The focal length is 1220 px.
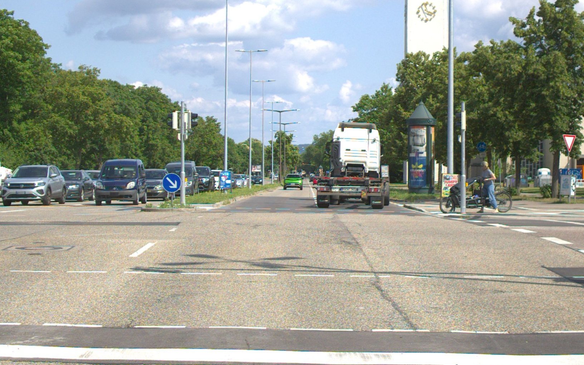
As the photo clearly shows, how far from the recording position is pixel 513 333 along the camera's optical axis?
1064 centimetres

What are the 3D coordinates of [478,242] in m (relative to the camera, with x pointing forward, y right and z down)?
(20.65, 3.14, 1.01)

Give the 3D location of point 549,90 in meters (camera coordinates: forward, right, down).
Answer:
(57.75, 12.15, -4.33)

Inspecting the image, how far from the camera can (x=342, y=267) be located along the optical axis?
16362 millimetres

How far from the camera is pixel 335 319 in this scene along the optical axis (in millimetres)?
11272

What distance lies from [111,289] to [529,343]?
198 inches

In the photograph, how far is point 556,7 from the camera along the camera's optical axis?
58.5 metres

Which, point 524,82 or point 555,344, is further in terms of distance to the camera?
point 524,82

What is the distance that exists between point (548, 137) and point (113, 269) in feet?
150

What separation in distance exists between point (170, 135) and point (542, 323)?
2706 cm

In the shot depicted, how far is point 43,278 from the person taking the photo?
1420 cm

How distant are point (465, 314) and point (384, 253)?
6828 millimetres

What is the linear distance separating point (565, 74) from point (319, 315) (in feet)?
154

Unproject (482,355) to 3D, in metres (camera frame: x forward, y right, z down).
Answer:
(9.32, 1.45, 1.31)

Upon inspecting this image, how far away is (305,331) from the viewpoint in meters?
10.5

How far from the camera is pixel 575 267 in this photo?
1654 cm

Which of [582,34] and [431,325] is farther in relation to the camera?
[582,34]

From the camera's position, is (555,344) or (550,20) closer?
(555,344)

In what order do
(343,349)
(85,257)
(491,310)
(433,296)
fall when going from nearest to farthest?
(343,349) < (491,310) < (433,296) < (85,257)

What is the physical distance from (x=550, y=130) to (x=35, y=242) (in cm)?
5193

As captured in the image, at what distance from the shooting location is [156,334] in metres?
10.0

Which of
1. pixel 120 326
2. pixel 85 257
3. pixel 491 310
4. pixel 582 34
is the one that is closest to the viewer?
pixel 120 326

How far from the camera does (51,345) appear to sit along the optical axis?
9406 millimetres
